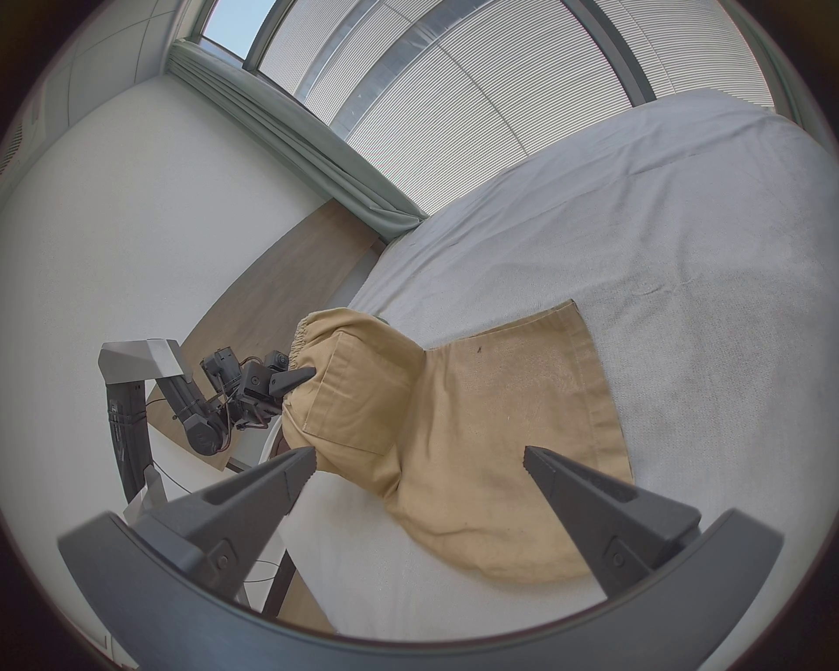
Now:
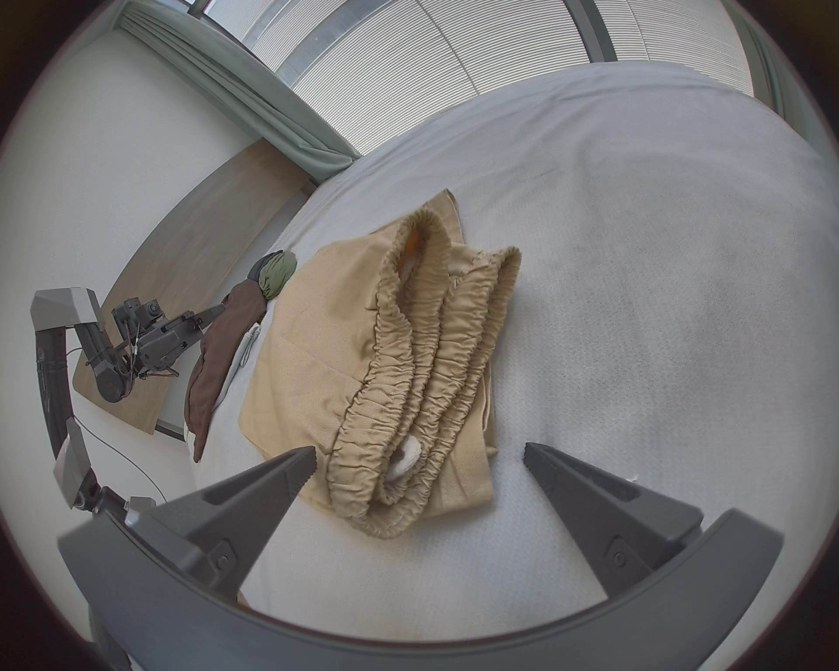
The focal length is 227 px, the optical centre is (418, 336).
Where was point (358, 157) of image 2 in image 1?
[425, 218]
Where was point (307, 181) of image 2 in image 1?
[376, 240]
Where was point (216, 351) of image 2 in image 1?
hidden
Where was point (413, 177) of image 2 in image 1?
[514, 263]
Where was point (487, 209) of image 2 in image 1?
[612, 325]
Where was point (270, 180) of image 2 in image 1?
[343, 239]
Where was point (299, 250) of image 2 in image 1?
[392, 318]
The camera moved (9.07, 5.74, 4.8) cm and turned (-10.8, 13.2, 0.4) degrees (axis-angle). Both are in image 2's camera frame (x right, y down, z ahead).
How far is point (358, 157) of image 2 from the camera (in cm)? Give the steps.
Same point in image 1: (425, 218)
Lens distortion: too large to triangulate
Depth: about 101.7 cm
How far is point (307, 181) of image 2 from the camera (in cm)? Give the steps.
Same point in image 1: (376, 240)
Lens distortion: too large to triangulate
Depth: about 110.0 cm
